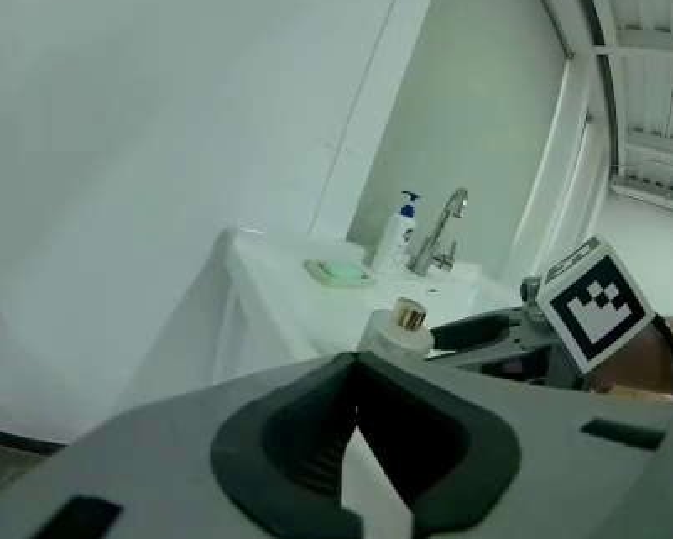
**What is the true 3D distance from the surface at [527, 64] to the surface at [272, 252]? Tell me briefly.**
Looks like 166.3 cm.

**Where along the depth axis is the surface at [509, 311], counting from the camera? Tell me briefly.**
It's about 23.6 cm away.

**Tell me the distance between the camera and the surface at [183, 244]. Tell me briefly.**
Around 42.6 cm.

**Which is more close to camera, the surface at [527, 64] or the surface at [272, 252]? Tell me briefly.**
The surface at [272, 252] is nearer the lens.

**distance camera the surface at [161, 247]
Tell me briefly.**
Its depth is about 41.0 cm.

